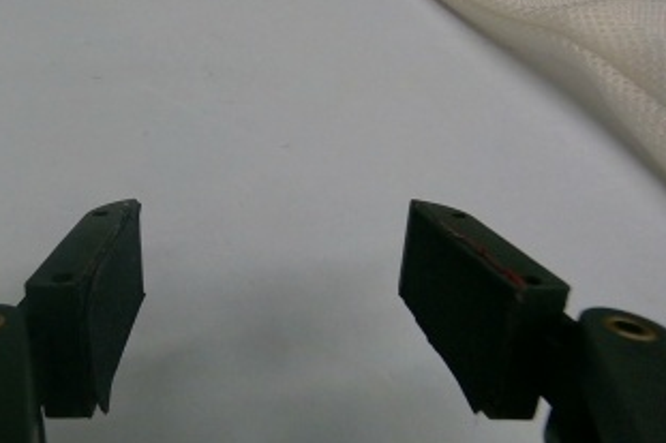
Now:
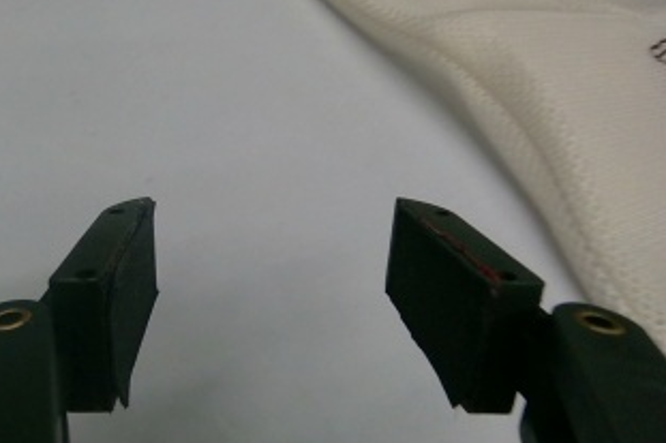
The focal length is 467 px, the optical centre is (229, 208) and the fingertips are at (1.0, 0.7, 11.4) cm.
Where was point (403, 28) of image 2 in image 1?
[527, 18]
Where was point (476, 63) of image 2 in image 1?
[616, 50]
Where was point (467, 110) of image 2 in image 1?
[604, 99]
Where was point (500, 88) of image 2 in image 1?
[645, 75]
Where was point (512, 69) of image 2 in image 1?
[661, 55]
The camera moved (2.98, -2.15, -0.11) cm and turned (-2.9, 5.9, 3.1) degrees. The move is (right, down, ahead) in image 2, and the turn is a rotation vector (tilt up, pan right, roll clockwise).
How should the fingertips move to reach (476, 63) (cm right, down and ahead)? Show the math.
In image 1: (616, 50)
Lens distortion: small
With the camera's turn undone = (616, 50) rotated by (2.9, -5.9, -3.1) degrees = (538, 18)
Disparity in x = 538 - 476 = 62 px
Pixels from centre = 538 - 229 = 309 px
Depth = (focal length × move right - pixels from centre × move ahead) / disparity = (467 × 2.98 - 309 × (-0.11)) / 62 = (1391.66 - (-33.99)) / 62 = 1425.65 / 62 = 23.0 cm
Right of the camera = (x - centre x) × depth / focal length = (476 - 229) × 23.0 / 467 = 12.2 cm
Down from the camera = (y - centre y) × depth / focal length = (63 - 208) × 23.0 / 467 = -7.1 cm
Offset = (right, down, depth) - fingertips = (12.2, -7.1, 23.0) - (1.0, 0.7, 11.4) = (11.2, -7.8, 11.6) cm
Between the fingers? no
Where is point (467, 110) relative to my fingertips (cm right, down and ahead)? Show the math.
In image 1: (604, 99)
Lens distortion: small
With the camera's turn undone = (604, 99) rotated by (2.9, -5.9, -3.1) degrees = (529, 65)
Disparity in x = 529 - 467 = 62 px
Pixels from centre = 529 - 229 = 300 px
Depth = (focal length × move right - pixels from centre × move ahead) / disparity = (467 × 2.98 - 300 × (-0.11)) / 62 = (1391.66 - (-33)) / 62 = 1424.66 / 62 = 23.0 cm
Right of the camera = (x - centre x) × depth / focal length = (467 - 229) × 23.0 / 467 = 11.7 cm
Down from the camera = (y - centre y) × depth / focal length = (110 - 208) × 23.0 / 467 = -4.8 cm
Offset = (right, down, depth) - fingertips = (11.7, -4.8, 23.0) - (1.0, 0.7, 11.4) = (10.7, -5.5, 11.6) cm
Between the fingers? no
